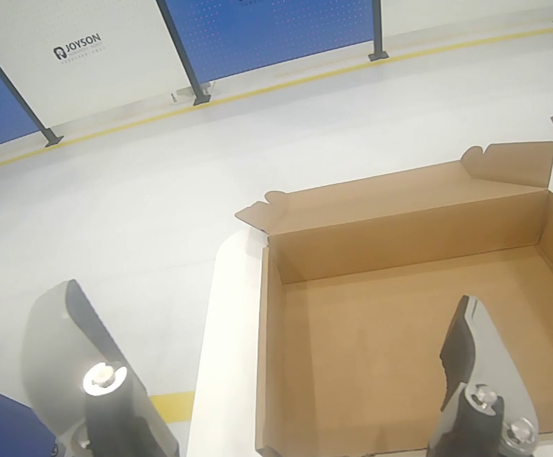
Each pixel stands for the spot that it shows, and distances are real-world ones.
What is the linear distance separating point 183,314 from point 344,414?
4.138ft

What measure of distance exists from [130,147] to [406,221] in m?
2.91

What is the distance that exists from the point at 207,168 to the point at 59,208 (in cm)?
111.8

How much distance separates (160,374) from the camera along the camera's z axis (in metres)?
1.23

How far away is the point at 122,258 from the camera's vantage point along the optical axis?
182.5cm

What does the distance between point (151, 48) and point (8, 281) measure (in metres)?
2.08

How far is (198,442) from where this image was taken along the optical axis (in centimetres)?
28.9

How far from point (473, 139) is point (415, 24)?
60.17 inches

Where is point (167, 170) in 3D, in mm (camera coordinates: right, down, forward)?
(-750, -394, 2426)

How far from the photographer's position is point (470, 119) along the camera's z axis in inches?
75.36

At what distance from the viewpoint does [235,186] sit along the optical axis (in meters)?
2.04

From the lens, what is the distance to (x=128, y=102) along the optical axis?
324.3 centimetres

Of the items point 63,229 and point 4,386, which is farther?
point 63,229

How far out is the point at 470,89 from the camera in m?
2.19

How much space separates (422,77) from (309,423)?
8.977ft

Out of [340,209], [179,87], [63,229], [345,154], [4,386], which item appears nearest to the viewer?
[340,209]

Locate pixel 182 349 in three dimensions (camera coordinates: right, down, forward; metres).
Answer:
(-0.377, 0.479, 1.292)

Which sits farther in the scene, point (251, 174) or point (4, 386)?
point (251, 174)

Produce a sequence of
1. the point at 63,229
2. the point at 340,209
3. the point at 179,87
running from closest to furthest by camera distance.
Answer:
the point at 340,209, the point at 63,229, the point at 179,87

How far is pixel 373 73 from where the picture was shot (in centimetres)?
273.7

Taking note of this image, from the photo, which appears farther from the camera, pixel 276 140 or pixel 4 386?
pixel 276 140

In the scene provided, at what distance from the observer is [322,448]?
0.26 meters

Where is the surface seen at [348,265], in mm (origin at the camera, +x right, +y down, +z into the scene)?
(86, 43, 396)
